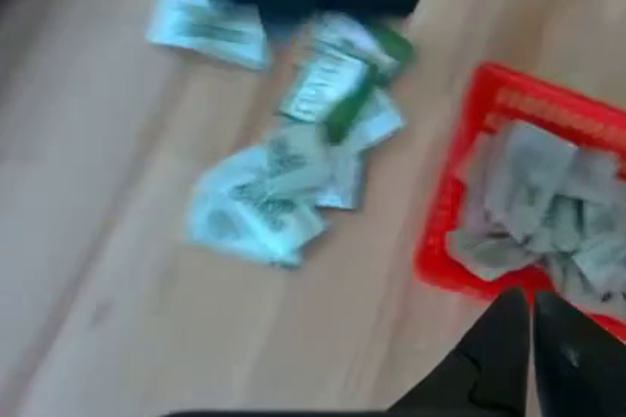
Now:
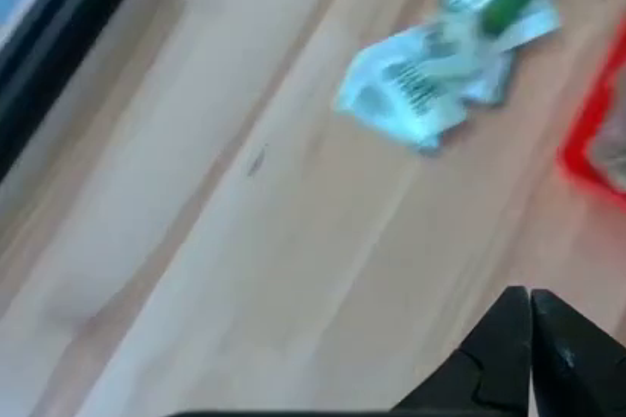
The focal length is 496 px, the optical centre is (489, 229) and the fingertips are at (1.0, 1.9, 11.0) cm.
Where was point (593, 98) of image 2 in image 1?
[445, 191]
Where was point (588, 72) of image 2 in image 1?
[437, 166]
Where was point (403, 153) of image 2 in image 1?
[265, 271]
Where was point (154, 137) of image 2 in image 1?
out of view
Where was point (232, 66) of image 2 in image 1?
[57, 210]
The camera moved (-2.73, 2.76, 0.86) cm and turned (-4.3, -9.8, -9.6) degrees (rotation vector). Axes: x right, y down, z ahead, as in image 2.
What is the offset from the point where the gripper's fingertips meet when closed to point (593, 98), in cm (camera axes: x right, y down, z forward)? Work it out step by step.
In image 1: (445, 191)
Lens distortion: small
Corrected for the turn = (445, 191) rotated by (4.3, 9.8, 9.6) degrees = (540, 154)
Shift in y = 154 − 98 = 56 px
Pixels from centre = 154 − 229 = -75 px
Depth = (focal length × move down − pixels from centre × move ahead) ÷ shift = (496 × 2.76 − (-75) × 0.86) ÷ 56 = (1368.96 − (-64.5)) ÷ 56 = 1433.46 ÷ 56 = 25.6 cm
Right of the camera = (x − centre x) × depth ÷ focal length = (593 − 489) × 25.6 ÷ 496 = 5.4 cm
Down from the camera = (y − centre y) × depth ÷ focal length = (98 − 229) × 25.6 ÷ 496 = -6.8 cm
From the fingertips = (right, down, depth) − fingertips = (5.4, -6.8, 25.6) − (1.0, 1.9, 11.0) = (4.4, -8.7, 14.6) cm
If I closed now, would that point be between the fingertips? no
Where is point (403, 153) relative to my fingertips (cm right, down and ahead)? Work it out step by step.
In image 1: (265, 271)
Lens distortion: small
Corrected for the turn = (265, 271) rotated by (4.3, 9.8, 9.6) degrees = (360, 204)
Shift in y = 204 − 153 = 51 px
Pixels from centre = 204 − 229 = -25 px
Depth = (focal length × move down − pixels from centre × move ahead) ÷ shift = (496 × 2.76 − (-25) × 0.86) ÷ 51 = (1368.96 − (-21.5)) ÷ 51 = 1390.46 ÷ 51 = 27.3 cm
Right of the camera = (x − centre x) × depth ÷ focal length = (403 − 489) × 27.3 ÷ 496 = -4.7 cm
Down from the camera = (y − centre y) × depth ÷ focal length = (153 − 229) × 27.3 ÷ 496 = -4.2 cm
From the fingertips = (right, down, depth) − fingertips = (-4.7, -4.2, 27.3) − (1.0, 1.9, 11.0) = (-5.7, -6.1, 16.3) cm
If I closed now, would that point be between the fingertips? no
